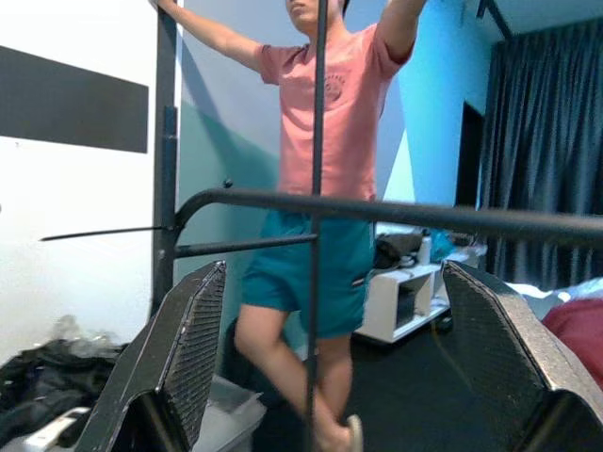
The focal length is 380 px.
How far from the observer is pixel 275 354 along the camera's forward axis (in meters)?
1.037

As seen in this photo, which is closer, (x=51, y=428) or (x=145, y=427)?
(x=145, y=427)

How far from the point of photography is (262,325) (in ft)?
3.346

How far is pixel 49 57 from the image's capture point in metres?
0.891

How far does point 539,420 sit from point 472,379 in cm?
1.8

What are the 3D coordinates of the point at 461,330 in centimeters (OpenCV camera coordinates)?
(4.2, 2.9, 9.8)

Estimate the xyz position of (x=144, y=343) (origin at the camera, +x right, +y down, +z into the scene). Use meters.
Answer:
(-0.030, 0.023, 0.072)

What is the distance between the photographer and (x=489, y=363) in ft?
0.268

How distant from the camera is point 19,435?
79.9 cm

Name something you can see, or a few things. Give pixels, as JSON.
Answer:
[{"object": "rail", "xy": [377, 212]}]

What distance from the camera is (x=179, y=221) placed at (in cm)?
51.0

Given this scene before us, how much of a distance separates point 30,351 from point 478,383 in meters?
1.071

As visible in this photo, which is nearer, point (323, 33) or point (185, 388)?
point (185, 388)

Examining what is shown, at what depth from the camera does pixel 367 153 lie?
984 mm

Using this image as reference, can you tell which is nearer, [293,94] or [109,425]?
[109,425]

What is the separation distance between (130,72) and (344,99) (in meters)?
0.597

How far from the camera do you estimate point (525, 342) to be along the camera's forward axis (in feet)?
0.239

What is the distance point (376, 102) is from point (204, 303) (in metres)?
0.955
